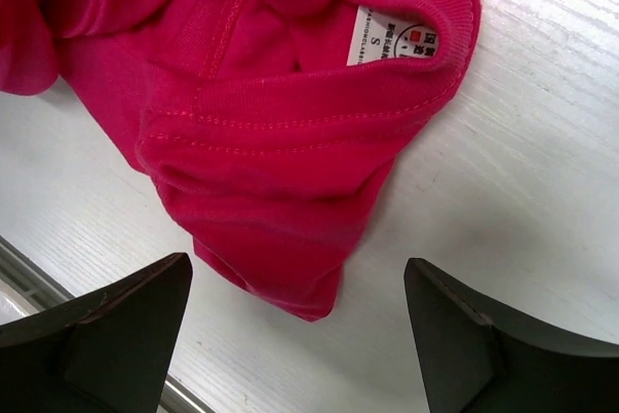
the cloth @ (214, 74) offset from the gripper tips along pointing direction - 2 in
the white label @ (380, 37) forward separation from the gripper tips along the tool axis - 2 in
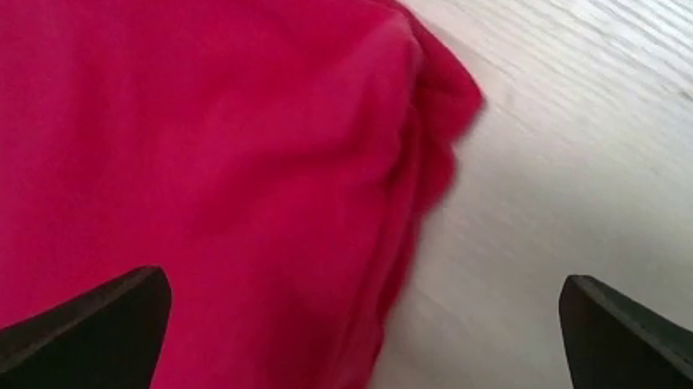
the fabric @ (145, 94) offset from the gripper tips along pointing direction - 4 in
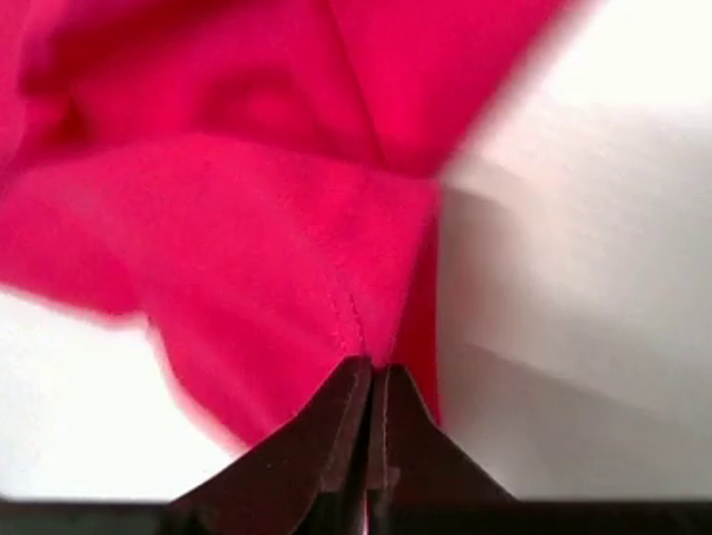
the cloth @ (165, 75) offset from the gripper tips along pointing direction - 4 in
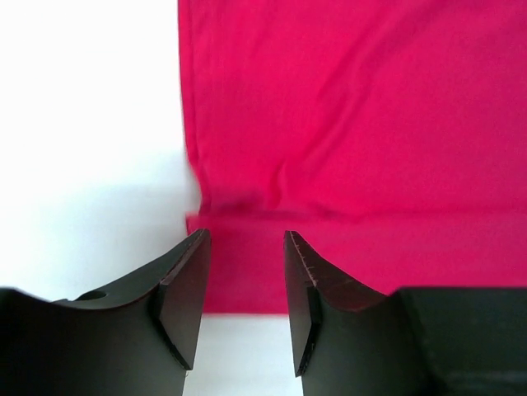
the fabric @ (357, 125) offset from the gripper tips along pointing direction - 4 in
